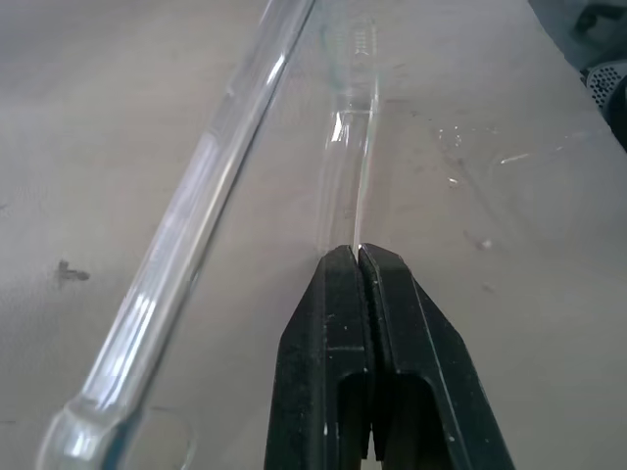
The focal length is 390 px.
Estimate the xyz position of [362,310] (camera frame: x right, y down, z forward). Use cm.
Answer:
(0.9, 1.3, 6.8)

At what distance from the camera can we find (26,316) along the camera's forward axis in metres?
0.098

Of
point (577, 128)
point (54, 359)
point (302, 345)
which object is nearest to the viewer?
point (302, 345)

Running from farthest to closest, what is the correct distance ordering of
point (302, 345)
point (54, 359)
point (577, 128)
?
1. point (577, 128)
2. point (54, 359)
3. point (302, 345)

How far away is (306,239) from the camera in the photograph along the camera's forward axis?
11.0 cm

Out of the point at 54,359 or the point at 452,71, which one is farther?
the point at 452,71

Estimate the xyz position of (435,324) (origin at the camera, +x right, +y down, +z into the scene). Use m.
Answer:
(0.020, 0.015, 0.065)

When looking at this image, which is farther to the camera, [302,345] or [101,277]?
[101,277]

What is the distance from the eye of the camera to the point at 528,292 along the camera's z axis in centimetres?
9.7

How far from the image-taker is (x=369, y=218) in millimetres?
112

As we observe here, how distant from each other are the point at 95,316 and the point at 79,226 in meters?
0.030

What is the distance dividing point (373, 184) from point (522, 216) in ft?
0.142

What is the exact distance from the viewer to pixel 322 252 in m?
0.107

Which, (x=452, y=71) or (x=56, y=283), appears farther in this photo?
(x=452, y=71)

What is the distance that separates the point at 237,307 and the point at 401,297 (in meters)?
0.041

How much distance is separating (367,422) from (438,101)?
111 millimetres

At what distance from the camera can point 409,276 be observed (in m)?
0.075

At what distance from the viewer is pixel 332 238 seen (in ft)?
0.361

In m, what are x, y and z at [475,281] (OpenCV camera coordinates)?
(0.042, 0.012, 0.099)

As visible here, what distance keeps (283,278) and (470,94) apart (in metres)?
0.094

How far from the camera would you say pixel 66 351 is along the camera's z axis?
0.093 meters

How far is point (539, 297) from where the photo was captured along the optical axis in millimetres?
97
